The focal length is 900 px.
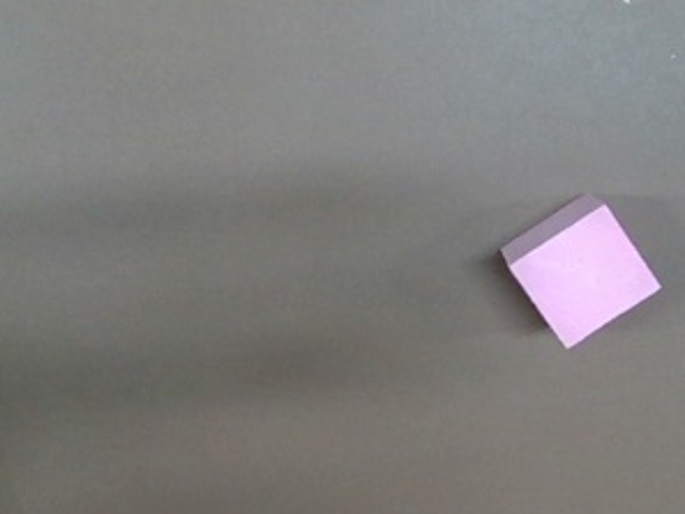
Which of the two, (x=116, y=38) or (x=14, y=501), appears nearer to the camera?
(x=116, y=38)

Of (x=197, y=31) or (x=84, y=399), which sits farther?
(x=84, y=399)

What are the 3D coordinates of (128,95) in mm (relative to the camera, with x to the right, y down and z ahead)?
(-129, -98, 557)

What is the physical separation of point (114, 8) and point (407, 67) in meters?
0.18

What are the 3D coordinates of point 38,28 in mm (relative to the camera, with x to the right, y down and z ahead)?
(-182, -137, 556)

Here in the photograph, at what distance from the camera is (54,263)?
58.1 cm

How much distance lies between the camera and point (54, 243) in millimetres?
578

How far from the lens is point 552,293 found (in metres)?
0.49

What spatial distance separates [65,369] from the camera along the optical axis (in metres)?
0.59

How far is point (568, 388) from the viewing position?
559mm

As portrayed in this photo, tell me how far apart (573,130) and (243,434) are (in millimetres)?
286

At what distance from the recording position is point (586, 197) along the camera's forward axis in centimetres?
53.0

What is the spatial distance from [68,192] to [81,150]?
2.8 cm

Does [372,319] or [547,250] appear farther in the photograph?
[372,319]

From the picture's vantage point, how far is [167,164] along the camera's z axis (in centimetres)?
56.2

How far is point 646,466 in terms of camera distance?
22.12 inches

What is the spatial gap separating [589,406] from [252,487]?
0.23 metres

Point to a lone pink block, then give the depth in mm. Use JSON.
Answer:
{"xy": [582, 270], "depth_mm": 486}
